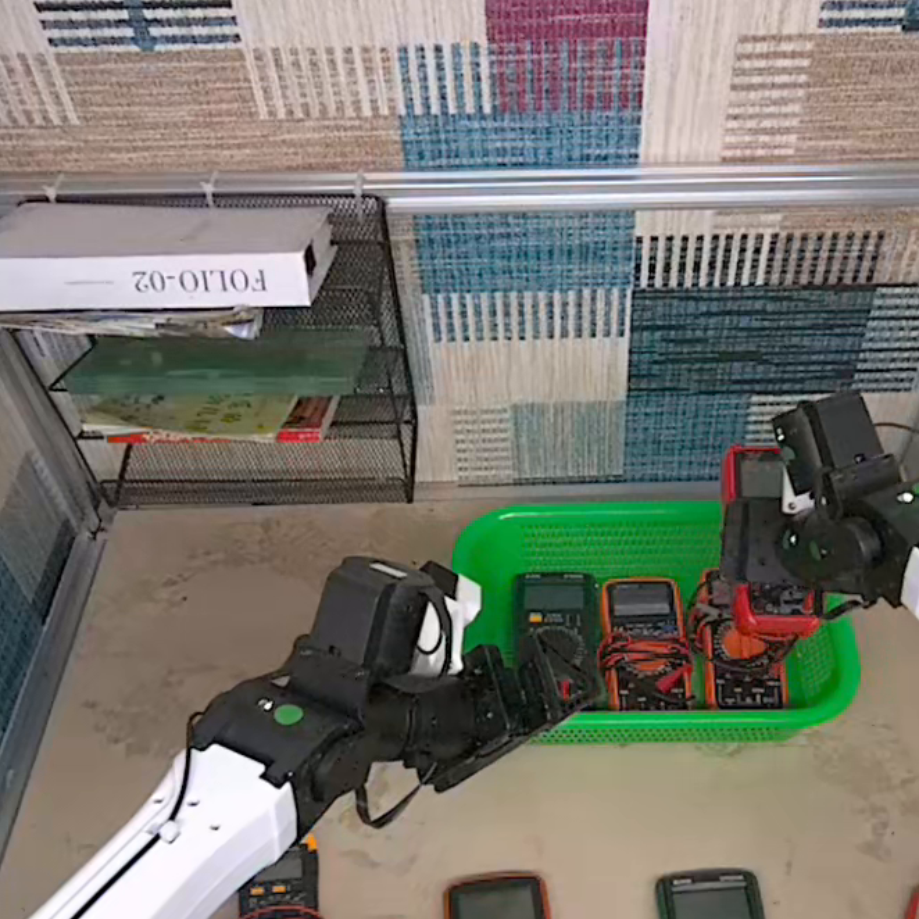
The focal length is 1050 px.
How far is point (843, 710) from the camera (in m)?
0.940
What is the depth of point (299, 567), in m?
1.166
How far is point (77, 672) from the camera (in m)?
1.079
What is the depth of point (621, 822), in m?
0.975
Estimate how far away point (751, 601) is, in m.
0.873
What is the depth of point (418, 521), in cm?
121.1
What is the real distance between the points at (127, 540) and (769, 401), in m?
0.750
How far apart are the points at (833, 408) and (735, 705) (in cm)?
38.8
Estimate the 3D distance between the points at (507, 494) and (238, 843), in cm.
78.9
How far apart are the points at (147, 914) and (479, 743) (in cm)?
26.4
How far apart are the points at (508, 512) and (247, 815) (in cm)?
60.1
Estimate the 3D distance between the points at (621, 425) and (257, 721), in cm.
73.8
